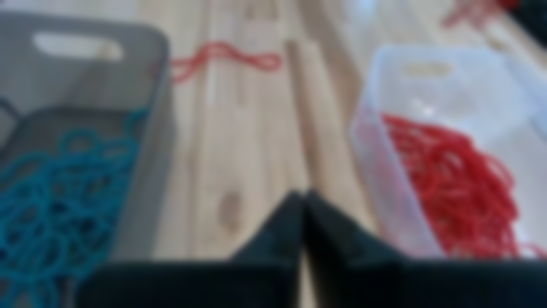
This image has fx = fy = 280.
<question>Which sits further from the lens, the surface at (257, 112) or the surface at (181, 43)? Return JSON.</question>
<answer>{"value": "surface at (181, 43)"}</answer>
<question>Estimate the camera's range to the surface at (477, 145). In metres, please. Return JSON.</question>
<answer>{"value_m": 0.285}</answer>
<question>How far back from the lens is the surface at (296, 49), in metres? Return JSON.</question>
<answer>{"value_m": 0.334}</answer>
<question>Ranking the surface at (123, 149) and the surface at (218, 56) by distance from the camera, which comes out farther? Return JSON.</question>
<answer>{"value": "surface at (218, 56)"}</answer>
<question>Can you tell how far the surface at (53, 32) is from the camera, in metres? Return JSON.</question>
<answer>{"value_m": 0.187}</answer>
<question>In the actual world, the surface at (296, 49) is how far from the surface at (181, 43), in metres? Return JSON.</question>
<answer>{"value_m": 0.132}</answer>
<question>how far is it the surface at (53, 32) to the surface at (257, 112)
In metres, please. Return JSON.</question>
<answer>{"value_m": 0.161}</answer>
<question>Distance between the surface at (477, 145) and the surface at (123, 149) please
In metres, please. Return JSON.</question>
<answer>{"value_m": 0.334}</answer>
